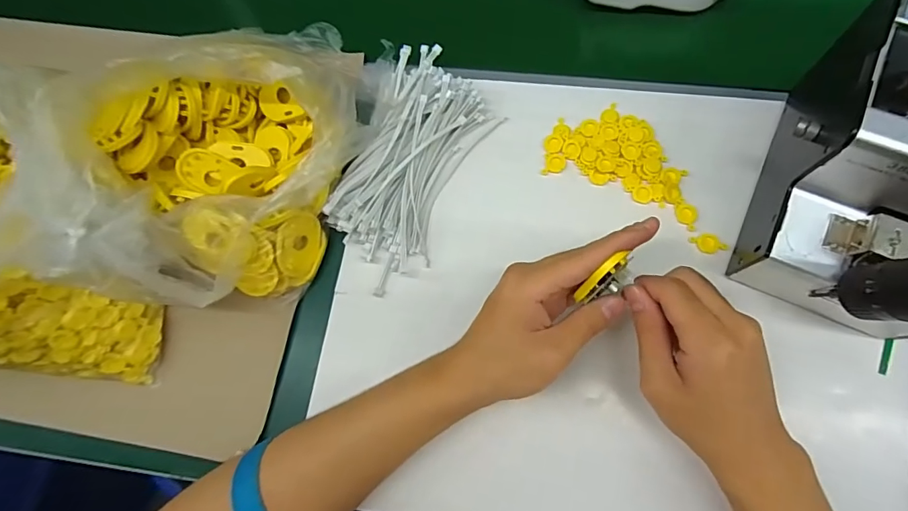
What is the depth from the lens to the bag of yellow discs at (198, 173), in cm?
37.0
